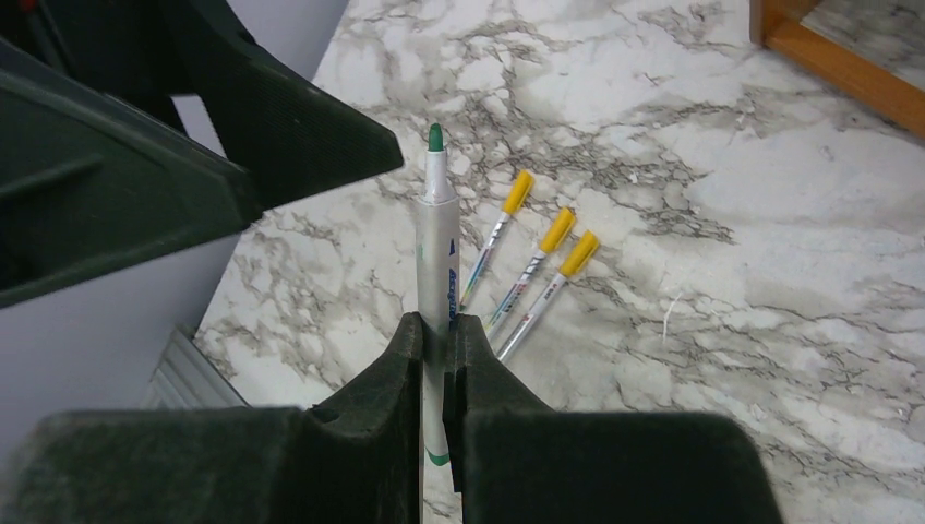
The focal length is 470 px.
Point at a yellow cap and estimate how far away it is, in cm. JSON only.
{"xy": [525, 180], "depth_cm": 42.5}
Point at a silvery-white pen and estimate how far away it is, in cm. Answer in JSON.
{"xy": [437, 204], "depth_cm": 12.6}
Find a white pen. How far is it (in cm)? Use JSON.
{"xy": [560, 228], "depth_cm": 40.0}
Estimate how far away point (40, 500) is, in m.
0.030
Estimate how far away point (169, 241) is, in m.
0.104
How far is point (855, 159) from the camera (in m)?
0.311
